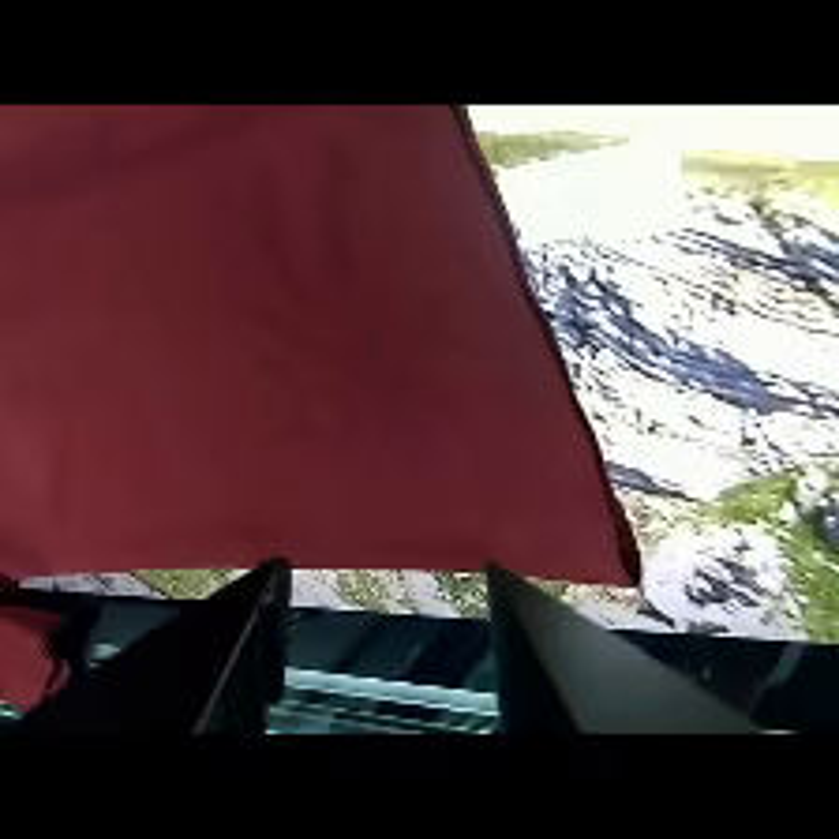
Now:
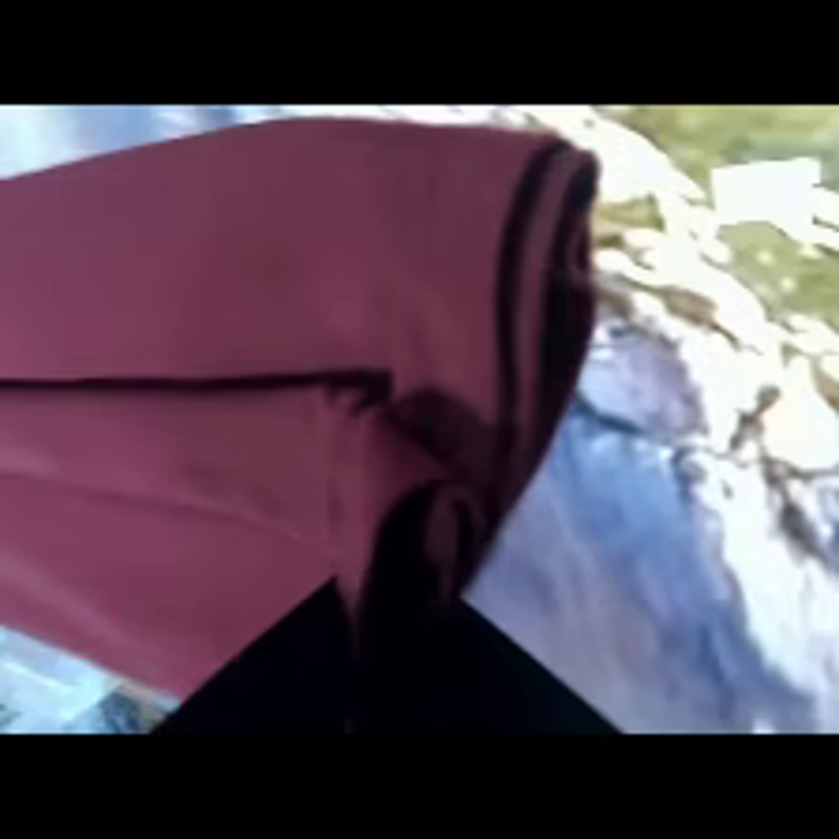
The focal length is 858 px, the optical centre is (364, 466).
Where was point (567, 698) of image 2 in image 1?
on the gripper
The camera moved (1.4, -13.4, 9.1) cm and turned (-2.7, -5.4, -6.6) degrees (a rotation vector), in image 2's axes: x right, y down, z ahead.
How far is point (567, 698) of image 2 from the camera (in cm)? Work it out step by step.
Same point in image 1: it moves with the camera, so can't triangulate
Depth ≈ 13.0 cm
